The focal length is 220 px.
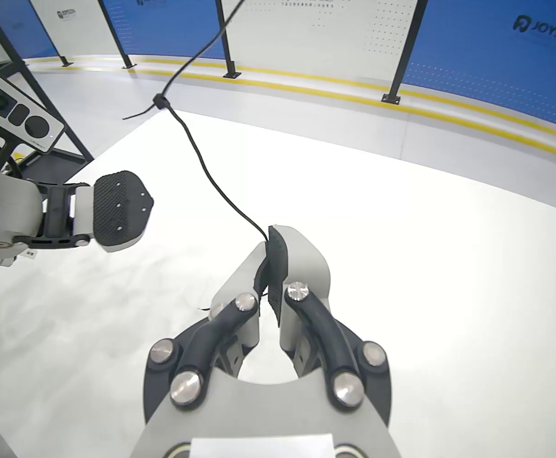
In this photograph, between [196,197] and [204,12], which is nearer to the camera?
[196,197]

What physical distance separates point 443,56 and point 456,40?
0.113 m

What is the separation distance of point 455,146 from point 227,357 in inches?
73.36

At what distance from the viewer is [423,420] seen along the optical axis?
0.191 metres

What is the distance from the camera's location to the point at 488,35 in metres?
1.150

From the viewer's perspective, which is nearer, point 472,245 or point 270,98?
point 472,245

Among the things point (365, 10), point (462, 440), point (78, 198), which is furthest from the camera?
point (365, 10)

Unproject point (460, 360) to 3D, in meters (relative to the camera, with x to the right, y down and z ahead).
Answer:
(0.190, 0.137, 0.217)

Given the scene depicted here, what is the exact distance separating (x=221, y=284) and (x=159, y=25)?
7.976 ft

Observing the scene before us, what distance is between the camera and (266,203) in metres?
0.344

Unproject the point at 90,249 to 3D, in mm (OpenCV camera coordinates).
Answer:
(-273, 31, 305)

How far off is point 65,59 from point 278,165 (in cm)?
382.9

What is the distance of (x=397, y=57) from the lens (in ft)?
4.659

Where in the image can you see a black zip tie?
(203, 165)

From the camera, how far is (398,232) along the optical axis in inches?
12.10

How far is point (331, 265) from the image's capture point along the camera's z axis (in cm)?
28.4

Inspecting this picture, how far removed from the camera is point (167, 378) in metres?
0.063

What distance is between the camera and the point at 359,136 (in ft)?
4.710
